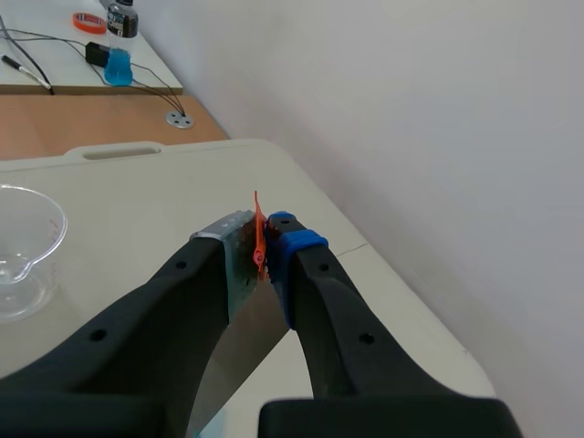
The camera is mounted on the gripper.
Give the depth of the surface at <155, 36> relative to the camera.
I'd estimate 113.9 cm.
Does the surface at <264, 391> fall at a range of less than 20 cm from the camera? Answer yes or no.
No
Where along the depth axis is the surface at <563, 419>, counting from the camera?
Close to 54.2 cm.
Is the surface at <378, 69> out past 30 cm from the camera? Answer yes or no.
Yes
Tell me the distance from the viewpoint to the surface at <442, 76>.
55.3 cm or so.
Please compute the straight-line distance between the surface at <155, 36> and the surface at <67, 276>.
It comes to 105.0 cm.
